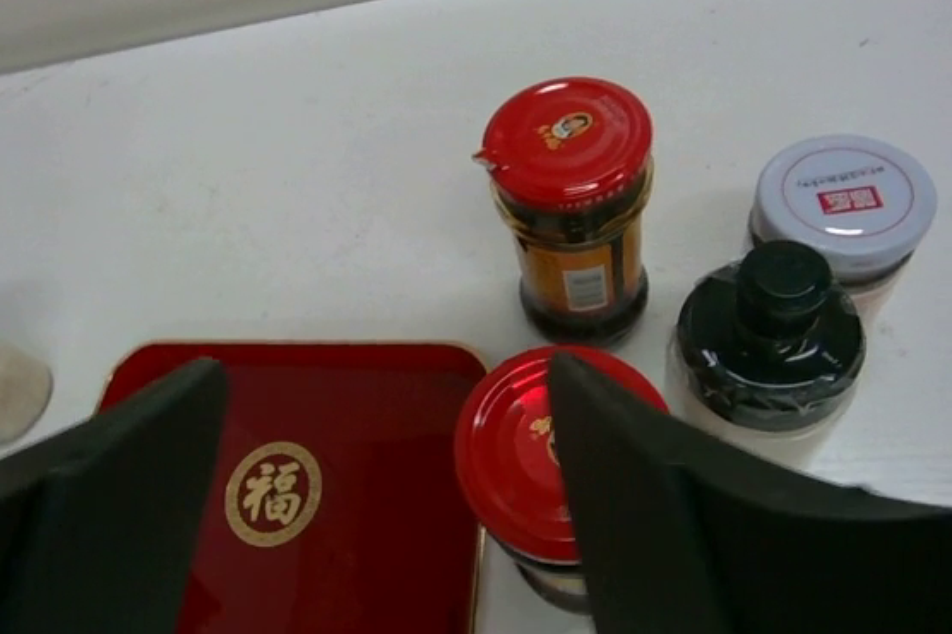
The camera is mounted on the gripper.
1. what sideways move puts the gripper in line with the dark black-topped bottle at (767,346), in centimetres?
That's 12.2 centimetres right.
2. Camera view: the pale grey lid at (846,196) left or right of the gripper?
Right!
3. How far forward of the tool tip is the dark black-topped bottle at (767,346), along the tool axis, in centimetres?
4.2 centimetres along the approach axis.
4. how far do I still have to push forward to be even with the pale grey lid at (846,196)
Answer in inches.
Around 4.4 inches forward.
